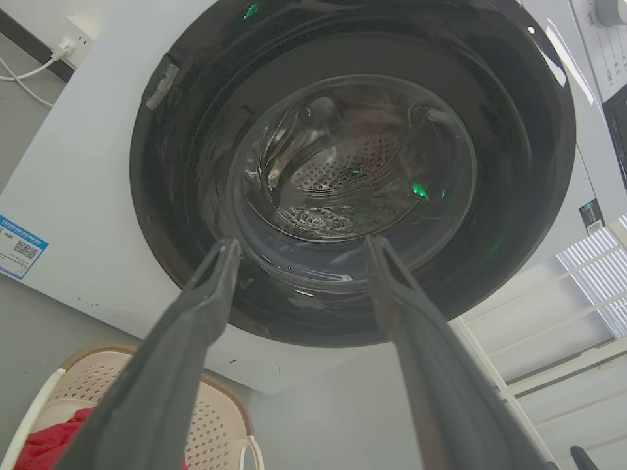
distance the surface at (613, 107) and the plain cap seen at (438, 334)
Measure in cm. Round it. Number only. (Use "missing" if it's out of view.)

missing

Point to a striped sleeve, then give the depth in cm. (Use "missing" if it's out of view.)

missing

